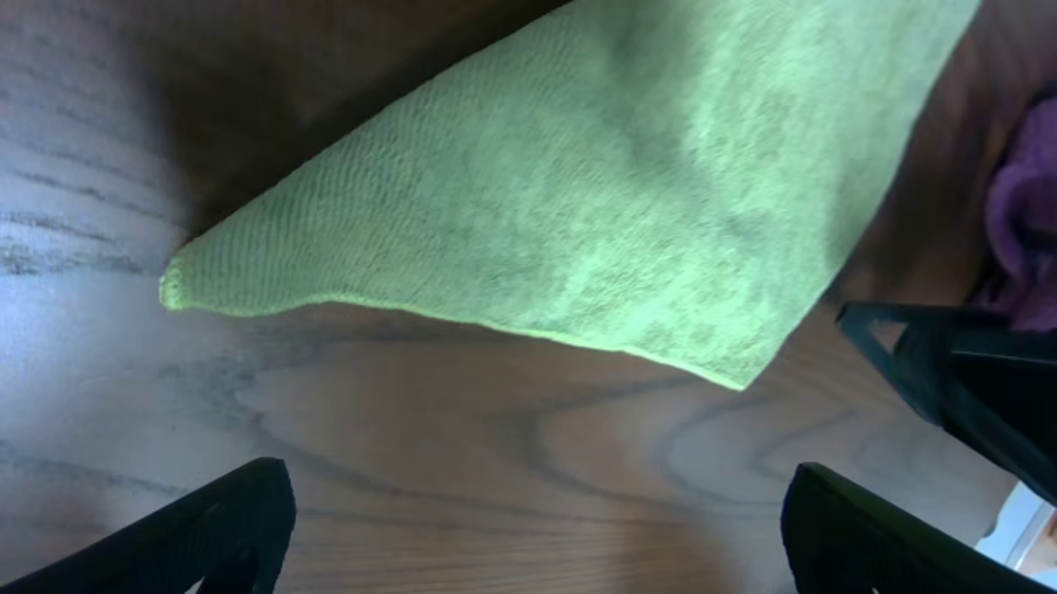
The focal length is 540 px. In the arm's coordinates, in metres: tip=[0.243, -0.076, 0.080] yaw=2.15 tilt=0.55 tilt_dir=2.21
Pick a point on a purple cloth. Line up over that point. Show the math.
Purple cloth: at (1018, 294)
Where the gripper would land: (380, 306)
Gap right in the image ≈ 0.428 m
Gap up in the image ≈ -0.076 m, after correcting for the viewing angle (in raw pixels, the point is above the landing spot)
Image right, in the arm's axes = (cos(yaw), sin(yaw)) = (cos(2.15), sin(2.15)) = (-0.547, 0.837)
Image up, in the arm's axes = (-sin(yaw), cos(yaw)) = (-0.837, -0.547)
Move = gap right · image right + gap up · image up = 0.428 · (-0.547, 0.837) + (-0.076) · (-0.837, -0.547) = (-0.171, 0.400) m
New position = tip + move = (0.243, -0.076) + (-0.171, 0.400) = (0.072, 0.324) m
Distance to move = √((-0.171)² + 0.400²) = 0.435 m
Already lined up (within 0.02 m)? 0.435 ≥ 0.02, so no
